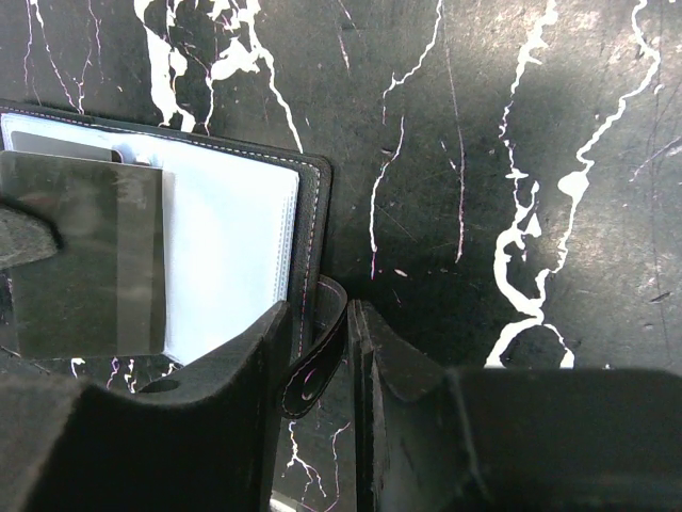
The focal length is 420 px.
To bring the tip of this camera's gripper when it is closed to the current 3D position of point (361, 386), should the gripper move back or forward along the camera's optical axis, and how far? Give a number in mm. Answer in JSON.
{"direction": "back", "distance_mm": 58}

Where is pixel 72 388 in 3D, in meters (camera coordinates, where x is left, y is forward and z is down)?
(0.021, 0.032, 0.010)

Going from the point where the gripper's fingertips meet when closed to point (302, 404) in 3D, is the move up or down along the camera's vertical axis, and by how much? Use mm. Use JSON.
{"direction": "down", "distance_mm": 29}

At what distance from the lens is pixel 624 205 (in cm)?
11.1

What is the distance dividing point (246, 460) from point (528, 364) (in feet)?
0.328

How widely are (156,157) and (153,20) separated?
4.7 cm

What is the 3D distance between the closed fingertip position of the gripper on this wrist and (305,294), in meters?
0.008

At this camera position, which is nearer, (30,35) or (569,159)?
(569,159)

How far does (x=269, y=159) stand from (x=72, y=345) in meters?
0.111

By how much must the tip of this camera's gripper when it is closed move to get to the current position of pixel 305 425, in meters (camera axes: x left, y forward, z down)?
(0.008, 0.034, 0.055)

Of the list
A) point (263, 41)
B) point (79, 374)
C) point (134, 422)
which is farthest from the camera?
point (79, 374)

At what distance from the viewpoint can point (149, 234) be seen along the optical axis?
16.7cm

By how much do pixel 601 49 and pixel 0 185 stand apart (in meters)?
0.185

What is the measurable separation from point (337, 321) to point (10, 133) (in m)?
0.166

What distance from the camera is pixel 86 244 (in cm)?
15.7

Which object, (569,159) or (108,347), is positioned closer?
(569,159)

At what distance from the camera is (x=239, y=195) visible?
151 mm

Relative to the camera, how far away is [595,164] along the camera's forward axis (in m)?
0.110

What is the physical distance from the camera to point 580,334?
126 millimetres

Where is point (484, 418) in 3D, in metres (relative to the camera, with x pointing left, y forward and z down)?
(-0.011, 0.032, 0.012)

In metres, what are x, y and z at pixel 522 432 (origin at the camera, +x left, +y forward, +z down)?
(-0.014, 0.031, 0.013)

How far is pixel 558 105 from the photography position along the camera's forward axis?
4.29 inches

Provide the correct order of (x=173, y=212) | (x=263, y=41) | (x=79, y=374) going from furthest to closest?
(x=79, y=374), (x=173, y=212), (x=263, y=41)

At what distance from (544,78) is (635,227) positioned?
0.154ft

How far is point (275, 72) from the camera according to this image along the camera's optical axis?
0.135m

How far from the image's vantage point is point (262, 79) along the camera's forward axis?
13.7cm

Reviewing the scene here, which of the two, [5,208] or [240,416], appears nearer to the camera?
[240,416]
